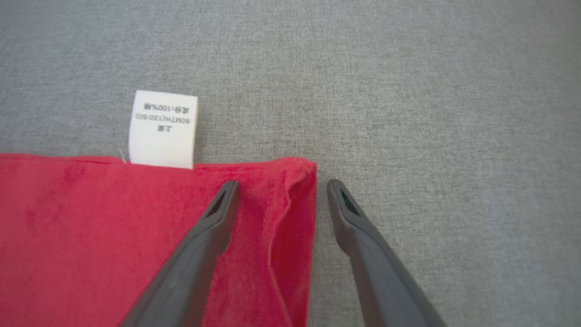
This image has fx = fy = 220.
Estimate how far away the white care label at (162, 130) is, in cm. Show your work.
Actual size: about 3.3 cm
Edges: (159, 165), (166, 92)
Size in the image = sqrt((166 - 159)^2 + (165 - 92)^2) = 73 px
Depth = focal length * actual size / size in the image = 220 * 3.3 / 73 = 9.9 cm
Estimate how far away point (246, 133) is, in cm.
11.0
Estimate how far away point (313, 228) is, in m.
0.100
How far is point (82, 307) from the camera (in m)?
0.089
